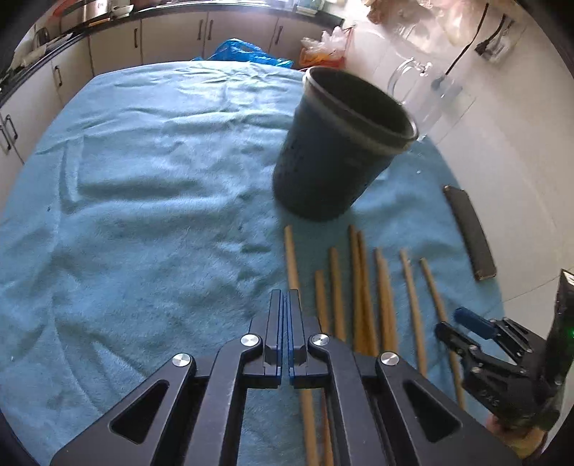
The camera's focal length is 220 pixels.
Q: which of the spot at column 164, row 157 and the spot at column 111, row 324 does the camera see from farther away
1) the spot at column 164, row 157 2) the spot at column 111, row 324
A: 1
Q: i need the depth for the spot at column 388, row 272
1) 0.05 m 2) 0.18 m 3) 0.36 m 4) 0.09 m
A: 2
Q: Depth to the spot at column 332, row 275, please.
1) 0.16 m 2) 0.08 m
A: 1
